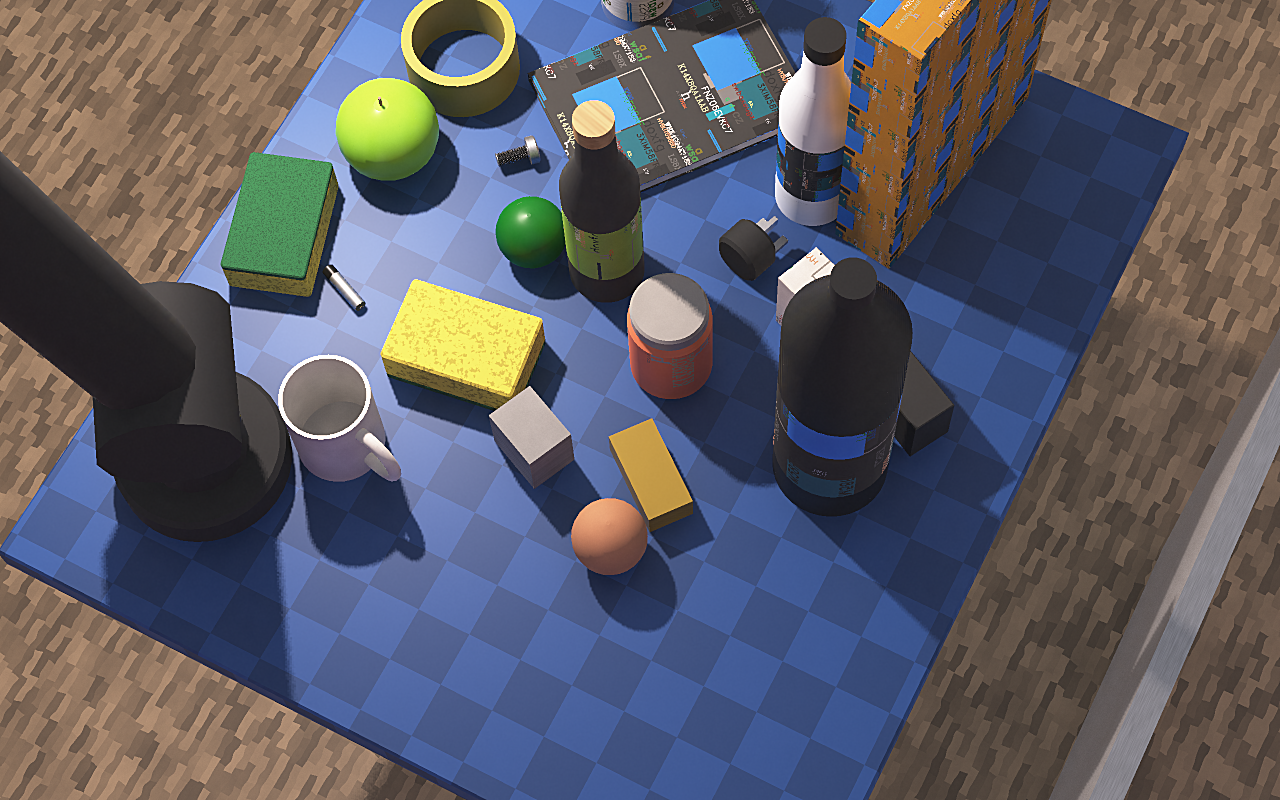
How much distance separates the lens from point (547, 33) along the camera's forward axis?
189.4 cm

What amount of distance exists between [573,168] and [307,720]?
1080 mm

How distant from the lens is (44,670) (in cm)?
256.5

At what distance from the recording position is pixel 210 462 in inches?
63.50

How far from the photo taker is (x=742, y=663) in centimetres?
167.0

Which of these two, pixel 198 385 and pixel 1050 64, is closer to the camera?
pixel 198 385

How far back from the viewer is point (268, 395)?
173.3 cm

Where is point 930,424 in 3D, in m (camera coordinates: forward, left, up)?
(1.695, -0.217, -0.018)

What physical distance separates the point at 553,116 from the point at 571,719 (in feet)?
1.645

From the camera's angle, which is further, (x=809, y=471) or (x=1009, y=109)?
(x=1009, y=109)

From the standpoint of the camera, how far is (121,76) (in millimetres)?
2879

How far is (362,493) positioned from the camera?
5.684ft

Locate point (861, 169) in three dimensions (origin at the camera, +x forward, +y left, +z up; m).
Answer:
(1.694, -0.165, 0.172)

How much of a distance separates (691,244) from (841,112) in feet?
0.635

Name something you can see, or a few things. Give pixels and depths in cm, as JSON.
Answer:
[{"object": "block", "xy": [532, 437], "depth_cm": 169.3}, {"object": "bolt", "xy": [520, 153], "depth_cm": 183.2}]

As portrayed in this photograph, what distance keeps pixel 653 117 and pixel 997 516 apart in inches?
16.93

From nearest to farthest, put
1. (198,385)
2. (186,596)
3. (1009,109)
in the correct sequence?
1. (198,385)
2. (186,596)
3. (1009,109)

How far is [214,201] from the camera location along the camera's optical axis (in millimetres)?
2803
